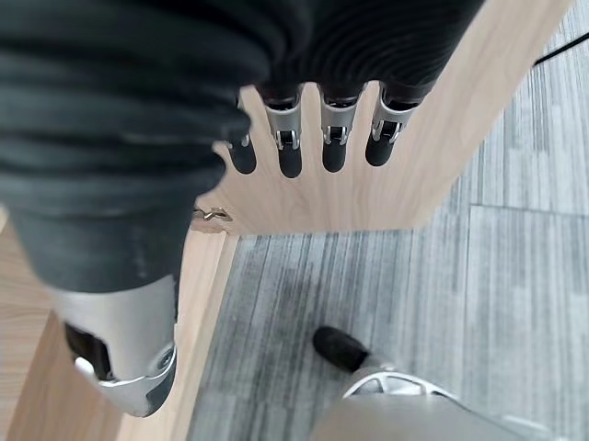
Looking at this photo, is point [560, 168] or point [492, 16] farther from where the picture was taken? Reply in plain English.
I'd go with point [560, 168].
From the camera, how far is point [573, 113] in centimetres? Reply in plain English.
Close to 68.3 cm.
dist point [362, 310] to point [413, 356] in centimetres? Reply in plain English.
Looks like 12.9 cm.
